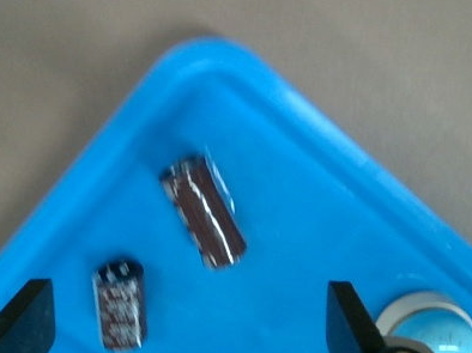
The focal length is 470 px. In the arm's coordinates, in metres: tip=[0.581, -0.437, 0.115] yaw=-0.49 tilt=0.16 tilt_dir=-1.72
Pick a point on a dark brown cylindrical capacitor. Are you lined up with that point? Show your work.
Dark brown cylindrical capacitor: pixel (195, 190)
Where the gripper would land: (191, 206)
Gap right in the image ≈ 0.003 m
Gap up in the image ≈ 0.009 m
Image right, in the arm's axes = (cos(yaw), sin(yaw)) = (cos(-0.49), sin(-0.49)) = (0.882, -0.471)
Image up, in the arm's axes = (-sin(yaw), cos(yaw)) = (0.471, 0.882)
Move = gap right × image right + gap up × image up = 0.003 × (0.882, -0.471) + 0.009 × (0.471, 0.882) = (0.007, 0.007) m
New position = tip + move = (0.581, -0.437) + (0.007, 0.007) = (0.588, -0.430) m
Length of the move = √(0.007² + 0.007²) = 0.010 m
Lined up (within 0.02 m)? 0.010 < 0.02, so yes
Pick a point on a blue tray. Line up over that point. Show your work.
Blue tray: pixel (324, 215)
Where the gripper would land: (191, 206)
Gap right in the image ≈ 0.082 m
Gap up in the image ≈ -0.021 m
Image right, in the arm's axes = (cos(yaw), sin(yaw)) = (cos(-0.49), sin(-0.49)) = (0.882, -0.471)
Image up, in the arm's axes = (-sin(yaw), cos(yaw)) = (0.471, 0.882)
Move = gap right × image right + gap up × image up = 0.082 × (0.882, -0.471) + (-0.021) × (0.471, 0.882) = (0.062, -0.057) m
New position = tip + move = (0.581, -0.437) + (0.062, -0.057) = (0.643, -0.494) m
Length of the move = √(0.062² + (-0.057)²) = 0.084 m
Lined up before moving (within 0.02 m)? 0.084 ≥ 0.02, so no
